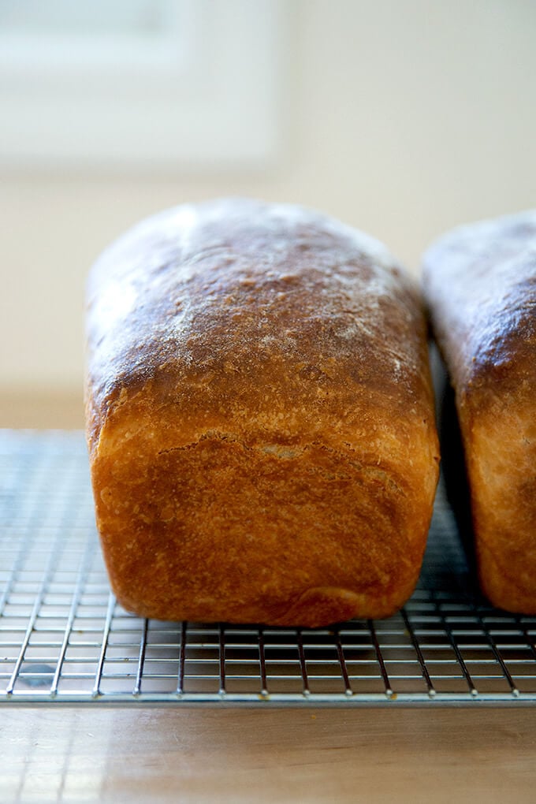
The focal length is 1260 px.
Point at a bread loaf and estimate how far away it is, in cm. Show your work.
Location: (259, 418)
Edges: (224, 202), (292, 624)
Size in the image = √((292 - 224)² + (624 - 202)²) = 427 px
Actual size ≈ 14.0 cm
Depth = focal length × actual size / size in the image = 1260 × 14.0 / 427 = 41.3 cm
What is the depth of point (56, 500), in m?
0.54
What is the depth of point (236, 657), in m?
0.41
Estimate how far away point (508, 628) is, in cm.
43.1
